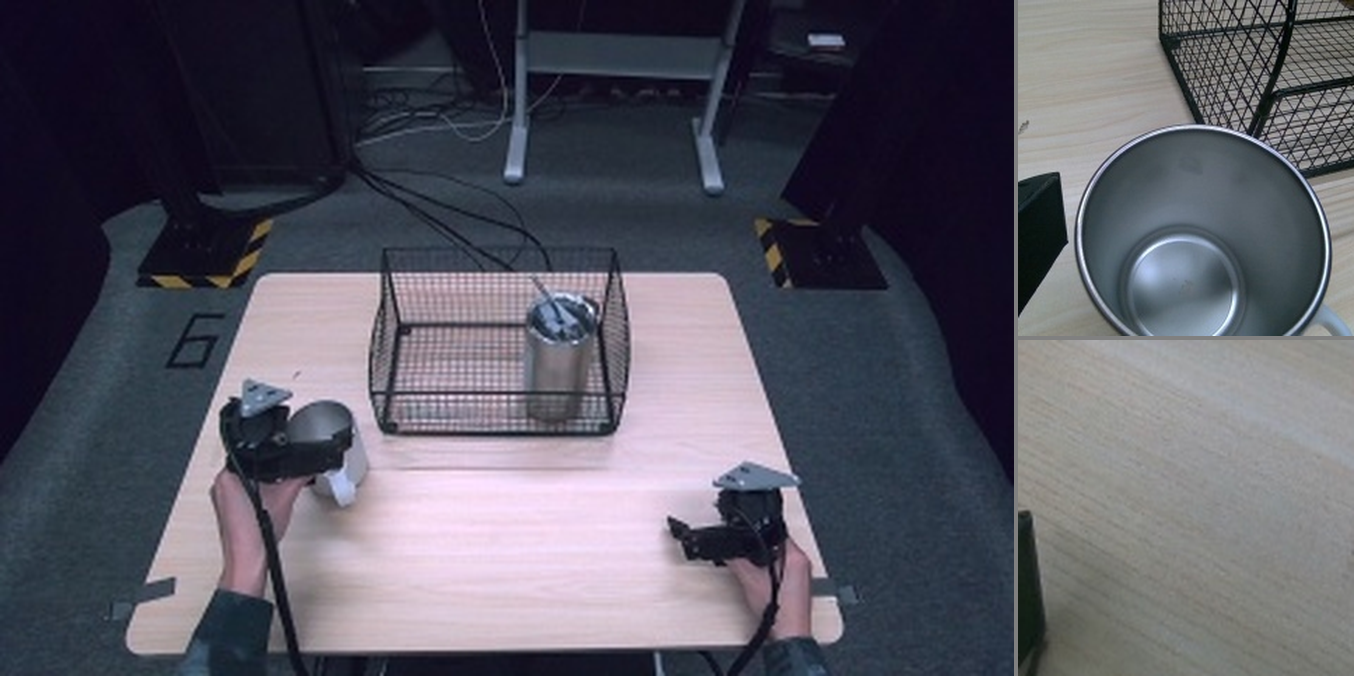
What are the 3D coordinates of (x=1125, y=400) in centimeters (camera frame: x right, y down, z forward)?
(-1.3, -2.4, 12.2)

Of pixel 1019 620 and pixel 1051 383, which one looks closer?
pixel 1019 620

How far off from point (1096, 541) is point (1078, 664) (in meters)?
0.02

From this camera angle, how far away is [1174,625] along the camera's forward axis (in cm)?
9.9

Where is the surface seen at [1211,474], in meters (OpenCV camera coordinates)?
(0.006, -0.007, 0.112)

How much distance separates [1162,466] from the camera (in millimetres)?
114

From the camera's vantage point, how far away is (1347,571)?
0.327 feet

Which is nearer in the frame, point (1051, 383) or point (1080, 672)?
point (1080, 672)

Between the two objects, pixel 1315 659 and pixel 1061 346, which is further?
pixel 1061 346

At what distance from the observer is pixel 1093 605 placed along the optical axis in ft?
0.34

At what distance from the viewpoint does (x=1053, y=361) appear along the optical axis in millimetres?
129

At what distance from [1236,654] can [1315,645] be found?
0.01 m

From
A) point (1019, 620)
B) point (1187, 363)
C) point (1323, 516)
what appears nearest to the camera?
point (1019, 620)

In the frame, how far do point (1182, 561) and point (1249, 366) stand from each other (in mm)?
50

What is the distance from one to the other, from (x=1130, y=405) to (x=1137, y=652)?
5.4cm

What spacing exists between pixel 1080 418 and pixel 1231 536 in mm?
44

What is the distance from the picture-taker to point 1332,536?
0.338ft

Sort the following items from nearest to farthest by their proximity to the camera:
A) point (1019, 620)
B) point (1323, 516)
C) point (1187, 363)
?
point (1019, 620)
point (1323, 516)
point (1187, 363)

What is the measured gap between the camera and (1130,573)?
0.10 meters

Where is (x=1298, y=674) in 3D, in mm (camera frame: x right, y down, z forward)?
(20, 29, 93)

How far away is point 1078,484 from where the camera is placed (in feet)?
0.37

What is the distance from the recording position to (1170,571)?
4.08 inches

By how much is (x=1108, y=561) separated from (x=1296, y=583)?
0.118ft
